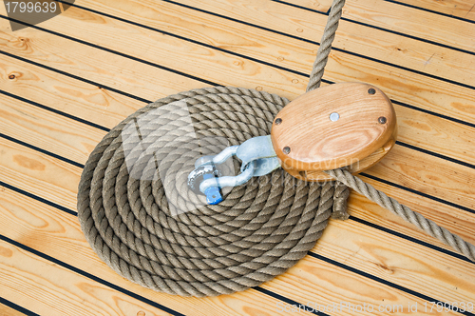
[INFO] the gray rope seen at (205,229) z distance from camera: 0.886 metres
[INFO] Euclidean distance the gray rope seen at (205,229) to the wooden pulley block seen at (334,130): 0.256 metres
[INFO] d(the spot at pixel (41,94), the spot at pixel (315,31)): 0.553 metres
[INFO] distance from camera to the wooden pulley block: 0.821 metres
